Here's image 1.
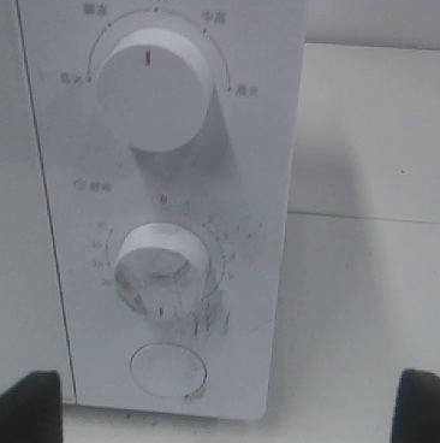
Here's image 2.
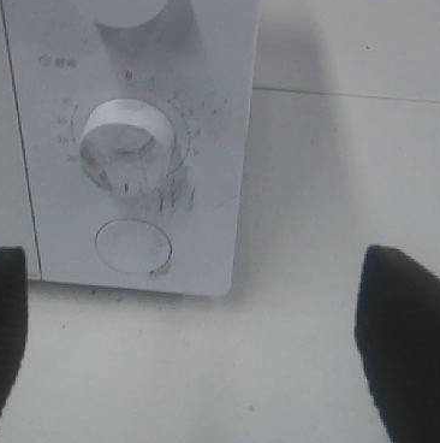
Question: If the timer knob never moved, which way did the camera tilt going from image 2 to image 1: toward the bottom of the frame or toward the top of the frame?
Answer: toward the top of the frame

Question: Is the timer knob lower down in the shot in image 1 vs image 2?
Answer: yes

